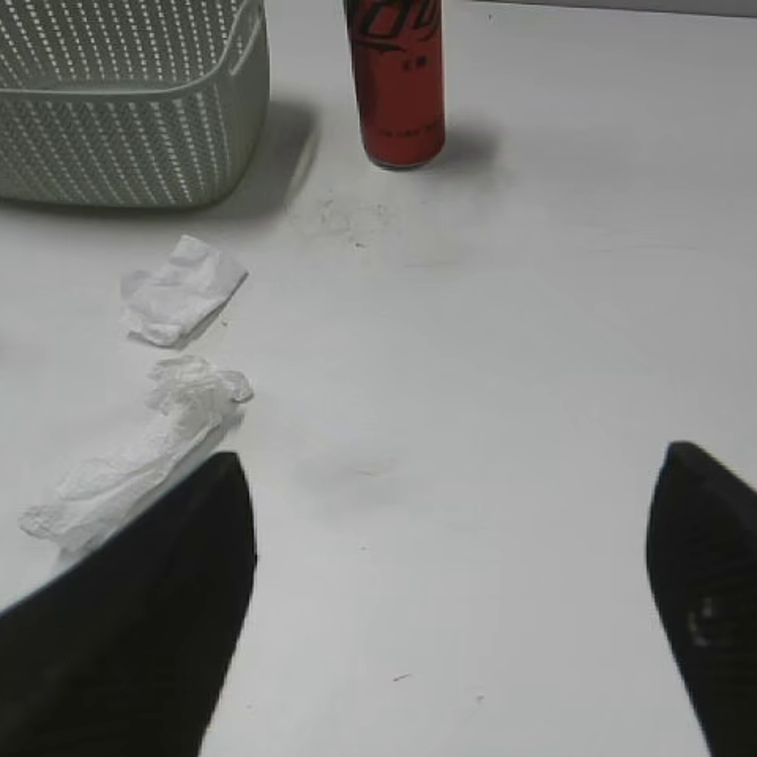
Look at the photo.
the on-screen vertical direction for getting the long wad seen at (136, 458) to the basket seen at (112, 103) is up
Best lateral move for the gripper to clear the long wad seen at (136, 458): right.
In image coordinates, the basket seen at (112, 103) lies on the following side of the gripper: left.
